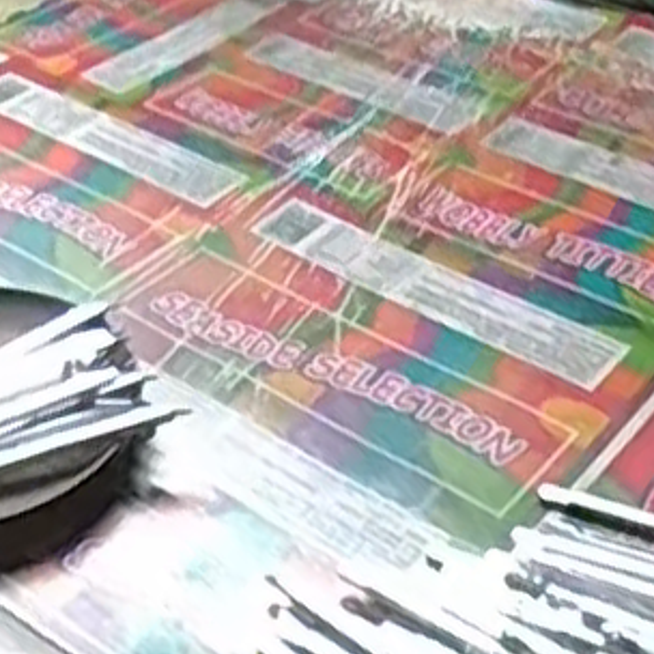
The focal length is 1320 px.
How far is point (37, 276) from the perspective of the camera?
0.500 meters

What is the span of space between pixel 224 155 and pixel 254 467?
7.50 inches

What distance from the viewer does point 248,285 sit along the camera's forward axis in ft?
1.641

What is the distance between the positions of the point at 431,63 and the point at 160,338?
0.796 ft

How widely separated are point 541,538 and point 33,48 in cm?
38.3

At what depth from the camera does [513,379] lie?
45.7 cm

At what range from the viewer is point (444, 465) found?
1.397 feet

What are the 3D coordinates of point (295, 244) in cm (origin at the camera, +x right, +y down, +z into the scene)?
(-1.2, -3.3, 51.9)

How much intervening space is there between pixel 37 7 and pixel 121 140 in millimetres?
151

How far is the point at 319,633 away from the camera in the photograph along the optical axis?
0.370 metres

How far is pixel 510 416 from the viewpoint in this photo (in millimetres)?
443

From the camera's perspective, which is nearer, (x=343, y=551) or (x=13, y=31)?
(x=343, y=551)

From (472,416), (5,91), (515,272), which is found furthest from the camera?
(5,91)

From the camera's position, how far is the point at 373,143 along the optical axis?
1.896 feet

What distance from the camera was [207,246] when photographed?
0.517 metres

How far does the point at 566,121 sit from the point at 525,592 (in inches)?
10.94

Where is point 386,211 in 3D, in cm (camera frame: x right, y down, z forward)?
(2.4, -4.7, 53.7)

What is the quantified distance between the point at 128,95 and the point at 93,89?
0.69 inches

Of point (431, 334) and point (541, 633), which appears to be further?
point (431, 334)

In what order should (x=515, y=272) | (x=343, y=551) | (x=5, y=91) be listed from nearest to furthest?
1. (x=343, y=551)
2. (x=515, y=272)
3. (x=5, y=91)

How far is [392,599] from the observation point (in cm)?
37.8

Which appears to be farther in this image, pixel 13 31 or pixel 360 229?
pixel 13 31

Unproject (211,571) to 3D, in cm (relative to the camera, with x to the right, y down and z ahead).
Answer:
(-3.4, 7.2, 39.0)
